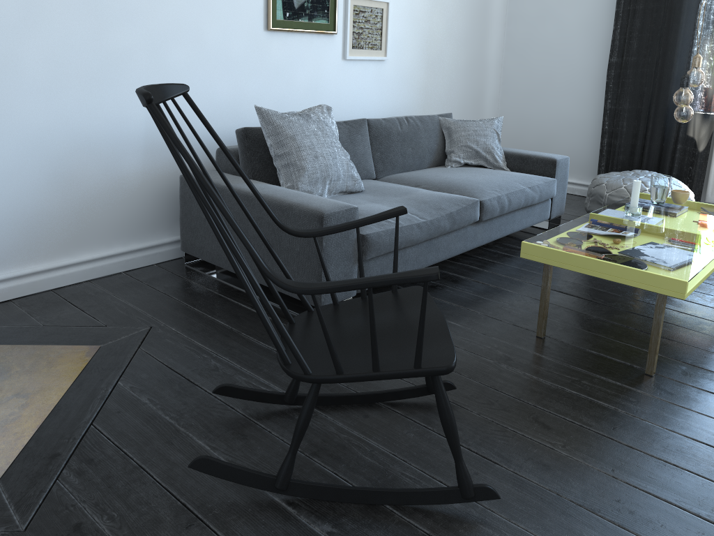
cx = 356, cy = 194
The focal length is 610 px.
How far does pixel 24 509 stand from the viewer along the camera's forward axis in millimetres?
1478

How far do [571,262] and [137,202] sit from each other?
2067mm

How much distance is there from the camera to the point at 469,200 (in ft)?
10.6

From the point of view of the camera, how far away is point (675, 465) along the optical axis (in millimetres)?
1729

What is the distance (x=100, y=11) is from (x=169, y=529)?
222 cm

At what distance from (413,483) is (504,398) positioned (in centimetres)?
55

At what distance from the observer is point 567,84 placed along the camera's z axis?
203 inches

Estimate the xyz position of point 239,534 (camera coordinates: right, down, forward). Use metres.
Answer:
(-0.27, 0.79, 1.43)

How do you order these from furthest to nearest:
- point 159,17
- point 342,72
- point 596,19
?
point 596,19 → point 342,72 → point 159,17

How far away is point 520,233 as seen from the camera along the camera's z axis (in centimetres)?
401

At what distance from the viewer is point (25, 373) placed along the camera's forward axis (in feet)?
6.83

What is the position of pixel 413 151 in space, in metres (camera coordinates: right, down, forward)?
(0.37, -0.28, 4.00)

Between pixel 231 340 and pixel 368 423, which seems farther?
pixel 231 340

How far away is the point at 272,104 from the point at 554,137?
278 cm

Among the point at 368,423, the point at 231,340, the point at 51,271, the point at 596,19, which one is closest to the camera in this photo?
the point at 368,423

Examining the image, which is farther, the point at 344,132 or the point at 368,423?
the point at 344,132

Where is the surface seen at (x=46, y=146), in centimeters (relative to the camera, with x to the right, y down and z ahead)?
(-137, -21, 270)

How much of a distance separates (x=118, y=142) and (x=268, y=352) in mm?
1341

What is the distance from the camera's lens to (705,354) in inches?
94.4

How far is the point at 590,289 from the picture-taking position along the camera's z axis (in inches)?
120

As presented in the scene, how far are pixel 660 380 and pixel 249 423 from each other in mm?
1452

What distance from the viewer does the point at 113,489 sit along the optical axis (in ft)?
5.10
